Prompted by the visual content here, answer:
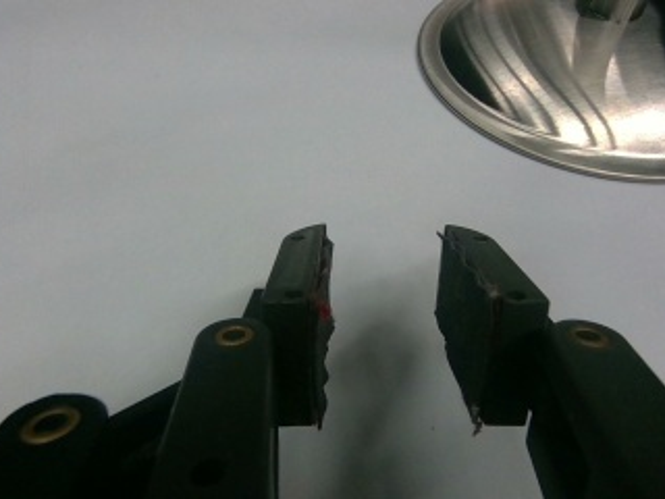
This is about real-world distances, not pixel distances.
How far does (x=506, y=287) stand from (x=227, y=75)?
0.159 meters

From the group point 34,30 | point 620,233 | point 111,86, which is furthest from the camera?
point 34,30

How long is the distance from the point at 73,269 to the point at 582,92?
0.608ft

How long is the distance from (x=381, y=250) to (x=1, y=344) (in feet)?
0.352

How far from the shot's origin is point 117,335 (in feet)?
0.402

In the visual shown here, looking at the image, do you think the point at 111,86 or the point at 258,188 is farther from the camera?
the point at 111,86

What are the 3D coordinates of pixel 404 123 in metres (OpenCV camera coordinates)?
(0.027, -0.047, 0.167)

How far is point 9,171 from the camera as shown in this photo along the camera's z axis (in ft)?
0.531

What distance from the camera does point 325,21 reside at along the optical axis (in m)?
0.211

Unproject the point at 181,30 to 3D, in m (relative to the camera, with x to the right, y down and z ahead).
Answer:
(-0.071, -0.103, 0.212)

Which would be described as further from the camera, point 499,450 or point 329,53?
point 329,53

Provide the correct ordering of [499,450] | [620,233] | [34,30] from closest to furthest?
[499,450], [620,233], [34,30]

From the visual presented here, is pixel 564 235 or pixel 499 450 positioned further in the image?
pixel 564 235

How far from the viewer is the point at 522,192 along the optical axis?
14.5cm

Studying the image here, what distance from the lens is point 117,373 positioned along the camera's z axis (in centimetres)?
11.6

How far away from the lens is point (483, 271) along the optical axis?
77mm

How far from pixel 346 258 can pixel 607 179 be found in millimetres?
91

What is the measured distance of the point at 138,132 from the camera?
0.171 metres

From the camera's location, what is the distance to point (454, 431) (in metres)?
0.104

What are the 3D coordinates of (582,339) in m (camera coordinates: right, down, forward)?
(0.037, 0.013, 0.066)

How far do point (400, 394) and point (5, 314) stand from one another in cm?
11.1

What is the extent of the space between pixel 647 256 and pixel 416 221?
0.221ft

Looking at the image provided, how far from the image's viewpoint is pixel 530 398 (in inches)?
2.69
